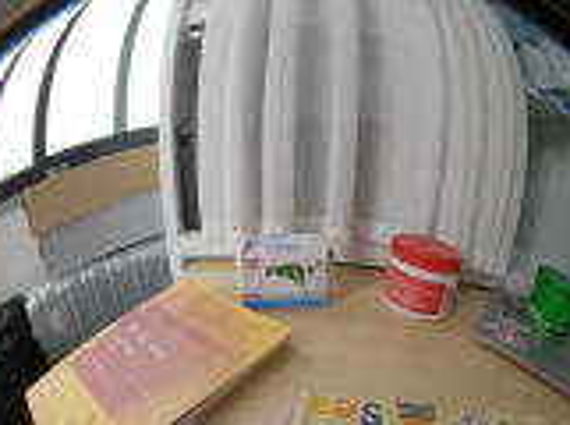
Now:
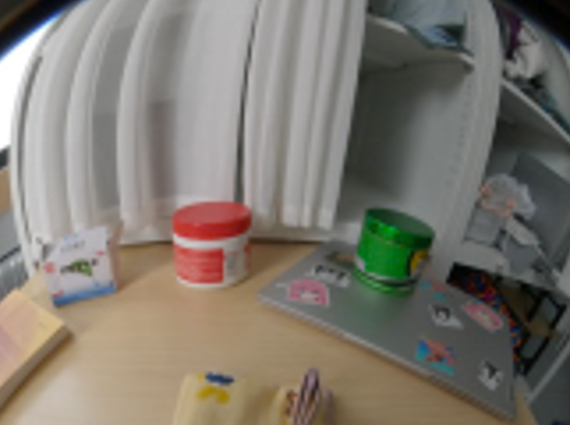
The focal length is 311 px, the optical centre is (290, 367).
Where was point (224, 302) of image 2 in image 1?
[441, 335]
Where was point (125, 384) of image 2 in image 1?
[386, 404]
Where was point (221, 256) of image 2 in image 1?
[443, 290]
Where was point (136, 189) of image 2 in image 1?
[344, 205]
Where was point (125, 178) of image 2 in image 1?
[334, 191]
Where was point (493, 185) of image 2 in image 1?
out of view
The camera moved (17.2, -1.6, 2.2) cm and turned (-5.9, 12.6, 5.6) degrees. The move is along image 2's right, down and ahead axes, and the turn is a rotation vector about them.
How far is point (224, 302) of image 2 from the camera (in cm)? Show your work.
In image 1: (441, 335)
Lens distortion: too large to triangulate
Depth ≈ 34.2 cm
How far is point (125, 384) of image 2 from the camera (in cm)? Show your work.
In image 1: (386, 404)
Lens distortion: too large to triangulate
Depth ≈ 24.8 cm
